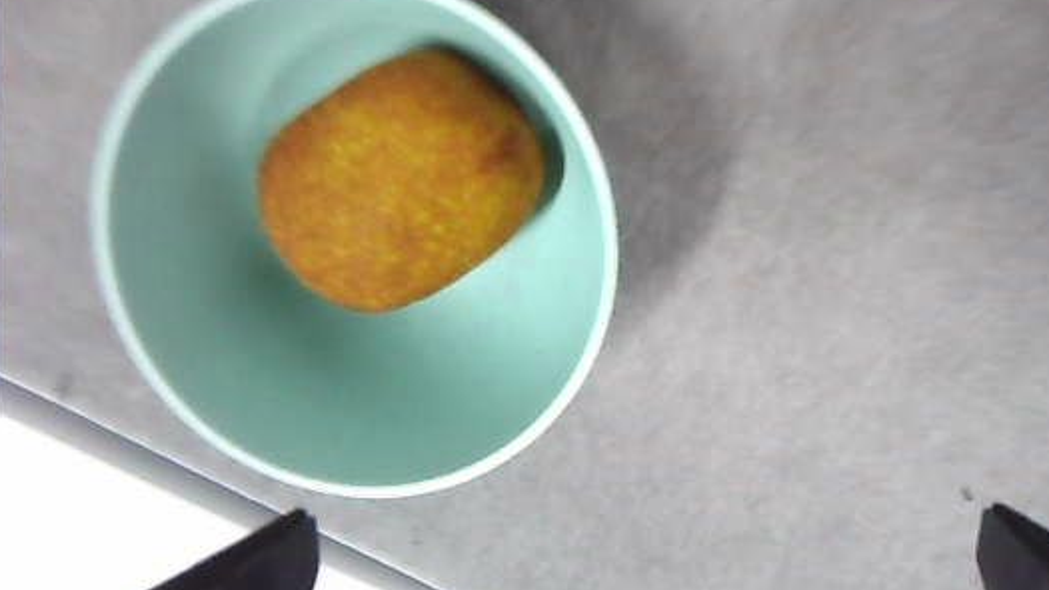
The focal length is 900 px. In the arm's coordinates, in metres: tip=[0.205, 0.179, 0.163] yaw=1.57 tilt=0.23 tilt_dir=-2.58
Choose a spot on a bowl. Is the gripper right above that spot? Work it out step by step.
Bowl: at (336, 401)
Going straight down, the gripper lands at: (709, 339)
Gap right in the picture ≈ -0.097 m
Gap up in the picture ≈ -0.013 m
Picture right, in the arm's axes = (cos(yaw), sin(yaw)) = (cos(1.57), sin(1.57)) = (0.001, 1.000)
Picture up, in the arm's axes = (-sin(yaw), cos(yaw)) = (-1.000, 0.001)
Move = gap right × picture right + gap up × picture up = -0.097 × (0.001, 1.000) + (-0.013) × (-1.000, 0.001) = (0.013, -0.097) m
Goal = tip + move = (0.205, 0.179) + (0.013, -0.097) = (0.218, 0.082) m
Distance to move = √(0.013² + (-0.097)²) = 0.098 m
Lined up (within 0.02 m)? 0.098 ≥ 0.02, so no
